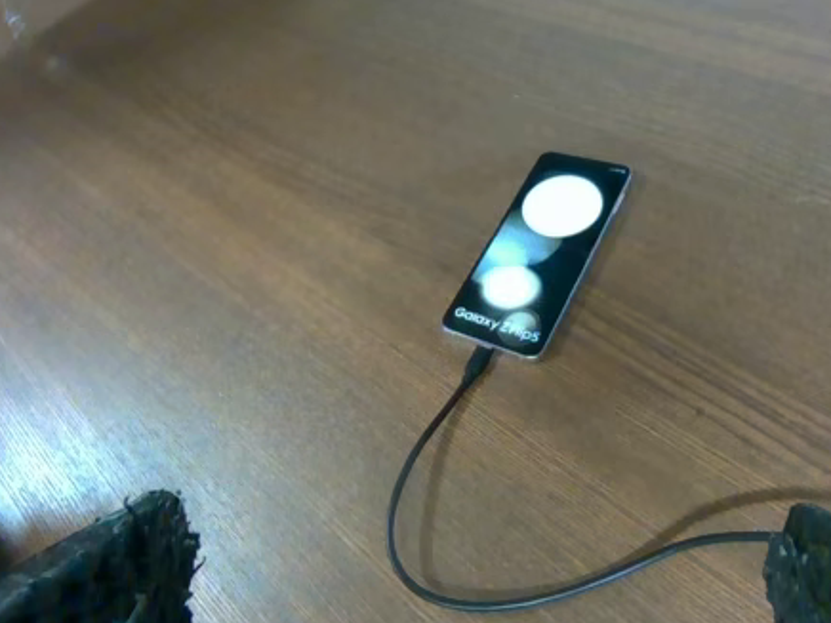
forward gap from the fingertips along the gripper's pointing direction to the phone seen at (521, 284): 11.9 inches
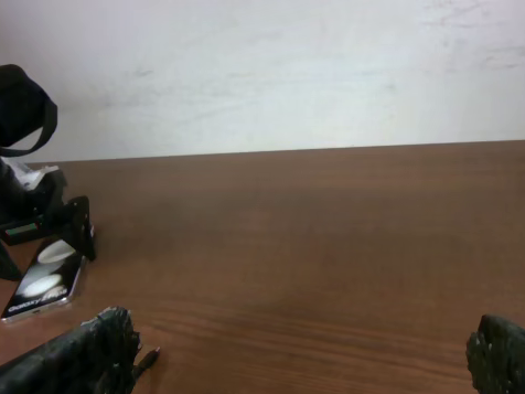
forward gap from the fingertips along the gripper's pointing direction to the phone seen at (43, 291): 9.7 inches
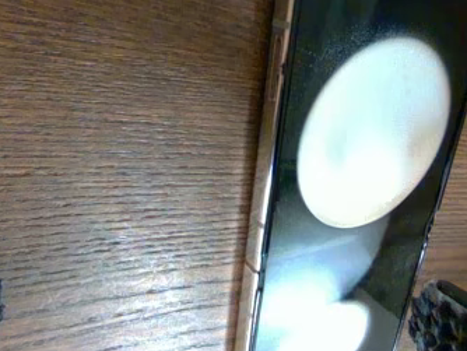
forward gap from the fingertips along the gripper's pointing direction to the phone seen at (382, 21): 1.5 inches
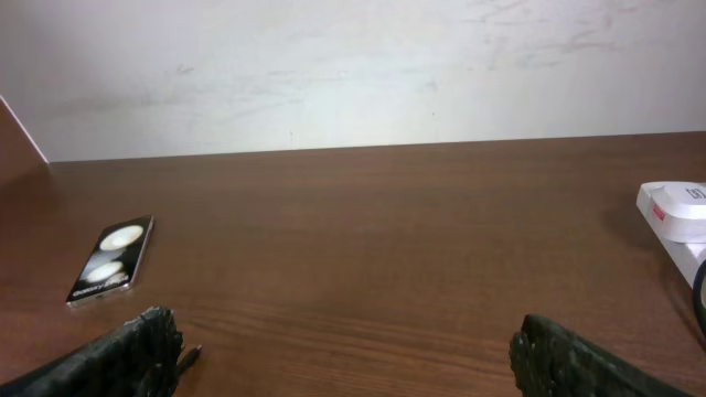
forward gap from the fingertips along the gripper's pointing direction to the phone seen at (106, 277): 10.5 inches
